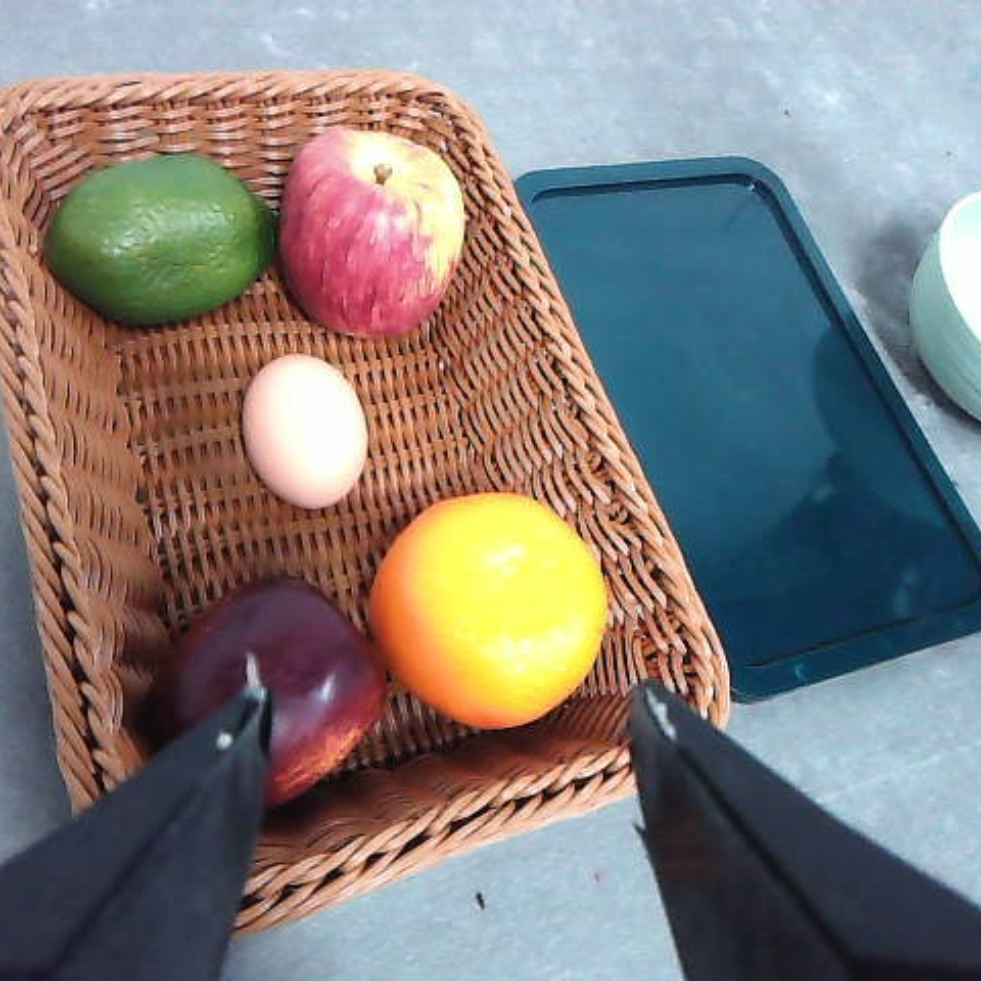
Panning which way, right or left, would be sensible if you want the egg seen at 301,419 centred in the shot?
left
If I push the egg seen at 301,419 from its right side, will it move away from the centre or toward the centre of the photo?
away from the centre
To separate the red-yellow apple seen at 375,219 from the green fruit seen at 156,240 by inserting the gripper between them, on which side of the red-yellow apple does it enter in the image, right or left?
left
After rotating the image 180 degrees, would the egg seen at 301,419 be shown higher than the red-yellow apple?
yes
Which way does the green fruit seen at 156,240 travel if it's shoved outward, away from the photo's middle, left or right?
left
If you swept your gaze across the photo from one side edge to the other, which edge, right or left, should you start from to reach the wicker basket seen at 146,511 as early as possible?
left
